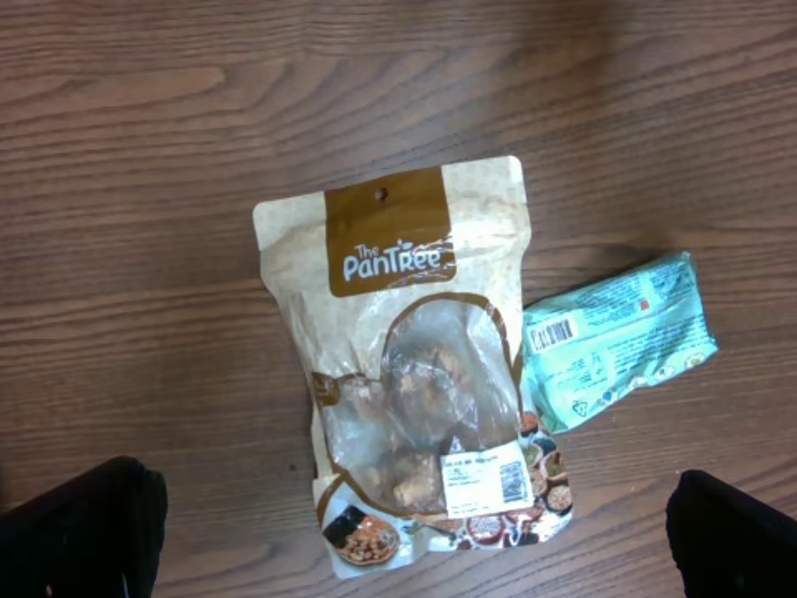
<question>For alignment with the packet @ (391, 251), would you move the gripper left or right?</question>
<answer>left</answer>
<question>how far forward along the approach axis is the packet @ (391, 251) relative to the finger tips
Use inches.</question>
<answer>7.9in</answer>
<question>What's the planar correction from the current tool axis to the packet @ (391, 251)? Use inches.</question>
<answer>left by 0.5in and down by 1.3in</answer>
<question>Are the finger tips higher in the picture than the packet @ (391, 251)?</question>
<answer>no</answer>
